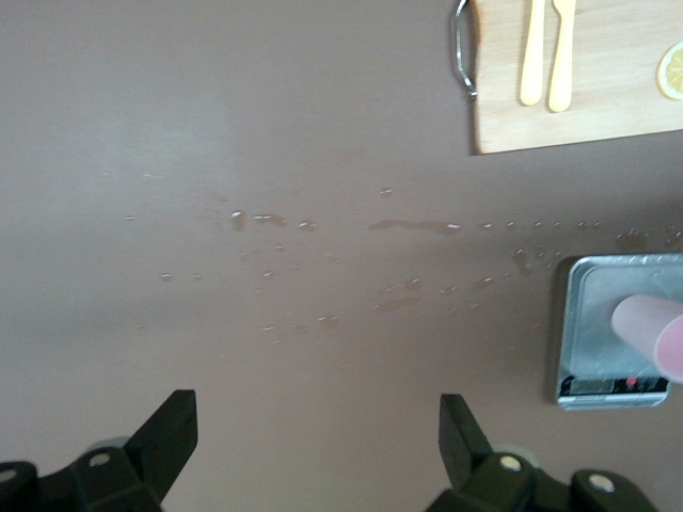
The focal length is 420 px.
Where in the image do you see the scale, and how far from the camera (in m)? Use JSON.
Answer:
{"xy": [614, 332], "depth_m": 0.489}

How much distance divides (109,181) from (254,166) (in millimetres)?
167

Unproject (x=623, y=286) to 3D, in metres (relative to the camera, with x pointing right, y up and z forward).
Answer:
(0.323, -0.030, 0.476)

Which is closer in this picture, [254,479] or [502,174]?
[502,174]

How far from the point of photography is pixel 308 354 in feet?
1.74

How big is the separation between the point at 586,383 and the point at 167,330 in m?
0.53

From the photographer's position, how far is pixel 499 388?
1.801 ft

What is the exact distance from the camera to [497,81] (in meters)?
0.44

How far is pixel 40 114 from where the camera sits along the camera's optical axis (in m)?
0.45

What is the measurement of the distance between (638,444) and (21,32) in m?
0.91

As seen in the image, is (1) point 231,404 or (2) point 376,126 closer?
(2) point 376,126

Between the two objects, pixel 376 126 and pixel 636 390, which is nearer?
pixel 376 126

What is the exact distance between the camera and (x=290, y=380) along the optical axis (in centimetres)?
53.8

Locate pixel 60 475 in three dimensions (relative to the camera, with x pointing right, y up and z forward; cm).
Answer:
(-7.4, -5.6, 10.7)

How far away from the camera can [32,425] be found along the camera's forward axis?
545 mm

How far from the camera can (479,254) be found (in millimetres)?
503

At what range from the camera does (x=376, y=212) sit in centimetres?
48.7

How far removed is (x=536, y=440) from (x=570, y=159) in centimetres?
37.9
